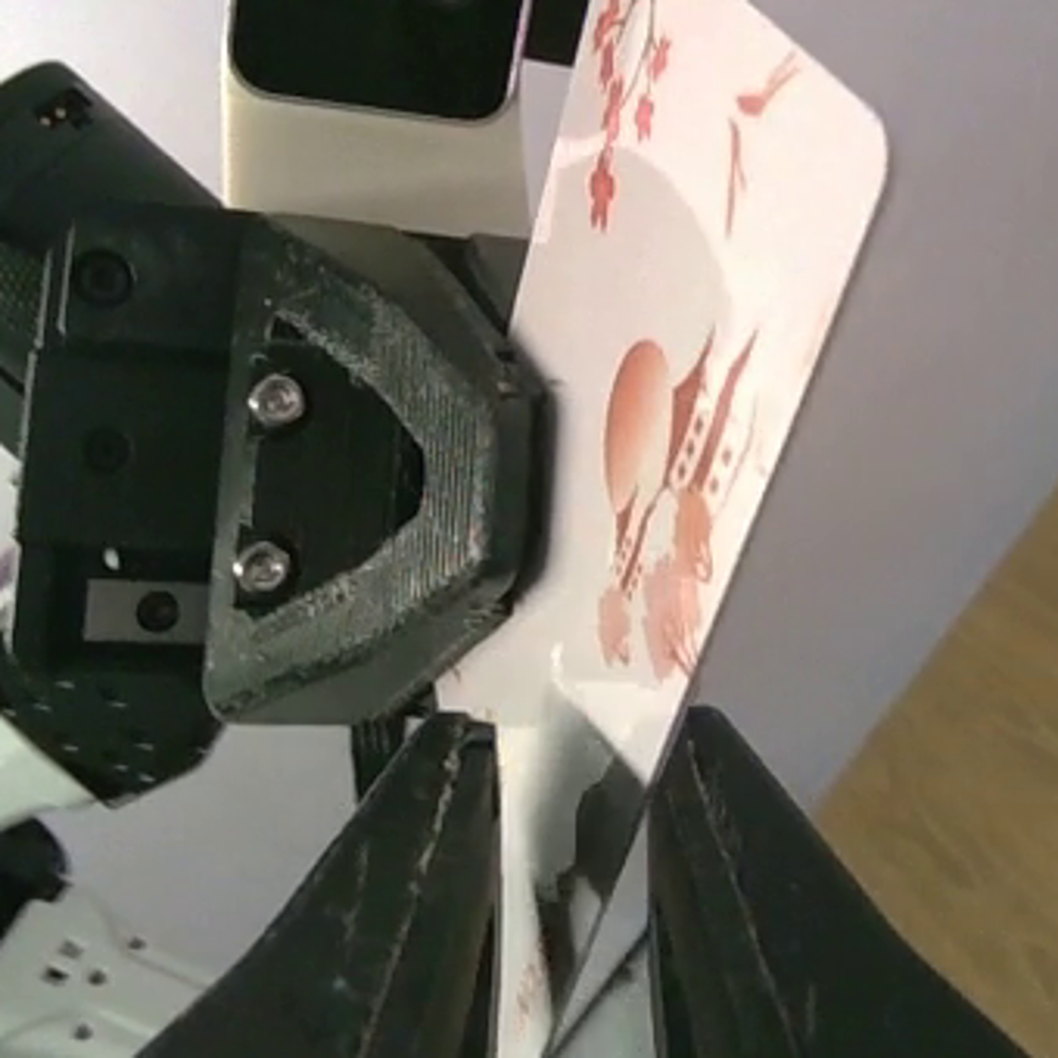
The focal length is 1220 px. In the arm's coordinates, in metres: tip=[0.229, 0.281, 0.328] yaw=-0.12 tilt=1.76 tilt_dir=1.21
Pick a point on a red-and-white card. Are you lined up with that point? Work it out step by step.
Red-and-white card: at (720, 169)
Where the gripper would land if lowered vertically: (580, 783)
Error right in the picture ≈ 0.044 m
Error up in the picture ≈ -0.003 m
Picture right, in the arm's axes = (cos(yaw), sin(yaw)) = (cos(-0.12), sin(-0.12)) = (0.993, -0.120)
Picture up, in the arm's axes = (-sin(yaw), cos(yaw)) = (0.120, 0.993)
Move = error right × picture right + error up × picture up = 0.044 × (0.993, -0.120) + (-0.003) × (0.120, 0.993) = (0.043, -0.008) m
Target = tip + move = (0.229, 0.281) + (0.043, -0.008) = (0.272, 0.273) m
Length of the move = √(0.043² + (-0.008)²) = 0.044 m
Lined up (within 0.02 m)? 0.044 ≥ 0.02, so no
